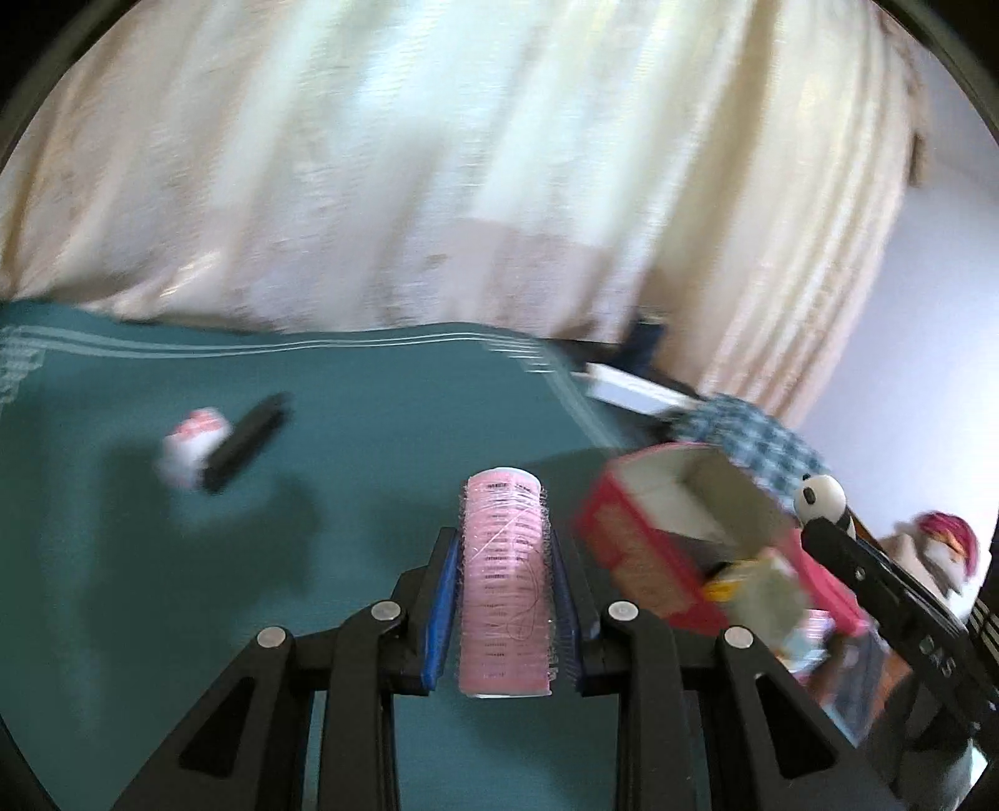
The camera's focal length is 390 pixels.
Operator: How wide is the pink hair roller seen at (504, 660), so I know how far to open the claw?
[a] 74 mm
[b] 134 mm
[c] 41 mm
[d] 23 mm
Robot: d
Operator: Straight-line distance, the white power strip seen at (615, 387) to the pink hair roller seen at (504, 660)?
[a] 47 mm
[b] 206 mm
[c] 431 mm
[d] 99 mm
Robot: c
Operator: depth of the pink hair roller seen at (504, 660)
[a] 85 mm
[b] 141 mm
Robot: a
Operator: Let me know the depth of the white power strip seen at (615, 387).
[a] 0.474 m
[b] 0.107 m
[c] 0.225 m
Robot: a
